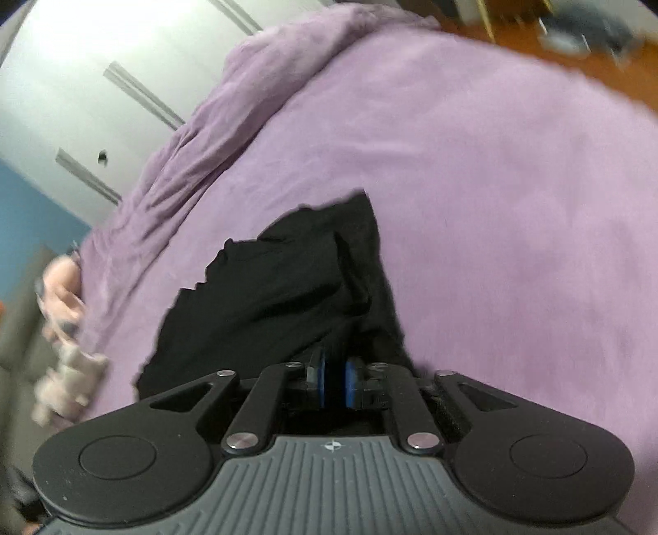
* **the surface at column 480, row 239 z distance from camera:** 17cm
* **camera-to-surface at column 86, row 229 distance:** 191cm
* **the surface at column 373, row 469 distance to camera:** 5cm
* **proximity winner the surface at column 543, row 326 vs the surface at column 488, row 122:** The surface at column 543, row 326
* **camera-to-surface at column 484, row 354 distance:** 14cm
* **line length the surface at column 488, row 122 to the surface at column 543, row 326:** 18cm
* **distance camera to the surface at column 150, row 341:** 49cm
